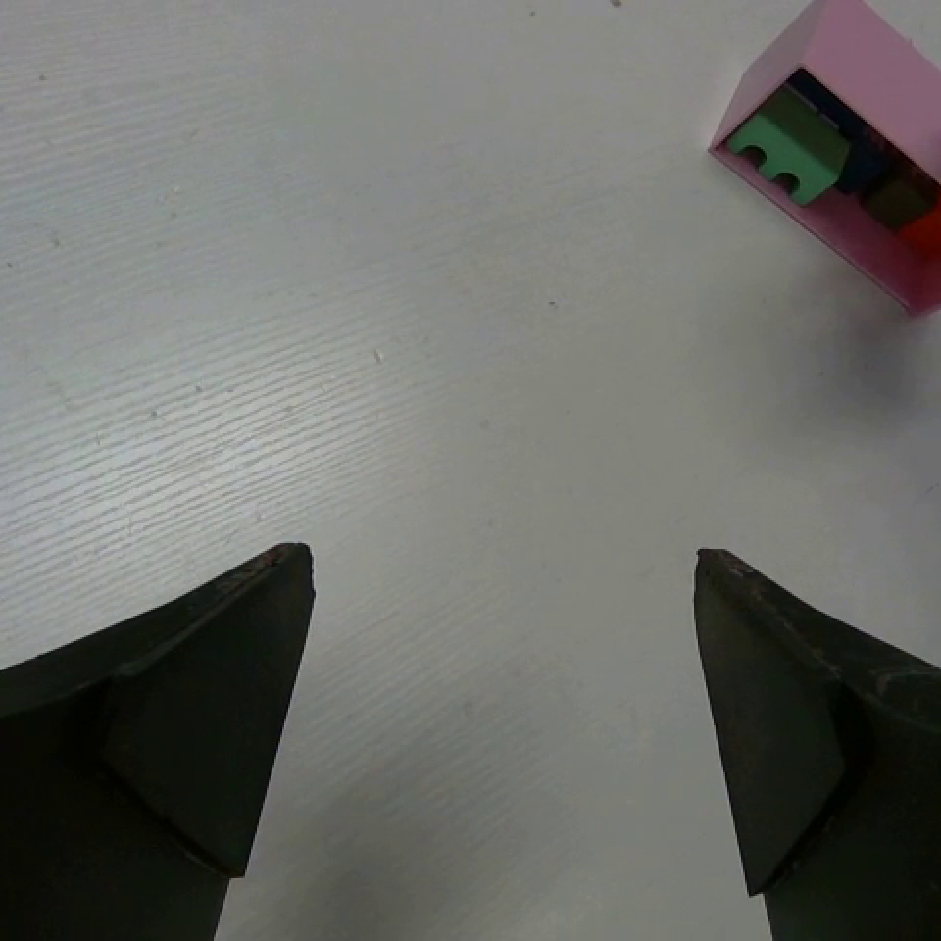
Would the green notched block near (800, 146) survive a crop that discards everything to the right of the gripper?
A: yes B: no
B: no
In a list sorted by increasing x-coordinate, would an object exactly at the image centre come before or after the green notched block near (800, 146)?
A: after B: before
B: before
